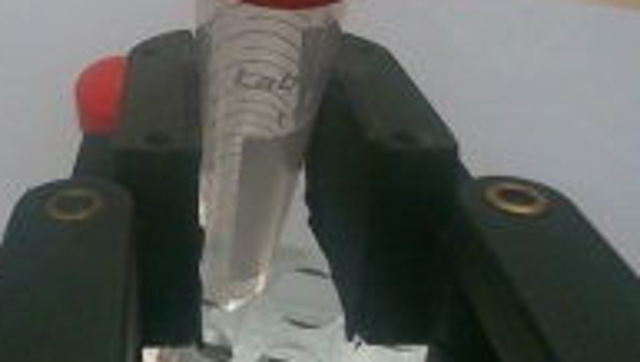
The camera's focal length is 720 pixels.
the point at (58, 81) z distance from camera: 33.4 cm.
camera-to-point at (140, 4) distance: 37.8 cm.
the point at (452, 277) camera distance: 8.1 cm.
the point at (621, 181) range from camera: 33.1 cm.
the point at (263, 21) distance to camera: 6.6 cm.
the point at (266, 14) depth from viewpoint: 6.5 cm.
true distance the point at (263, 21) to the point at (58, 81): 29.7 cm.
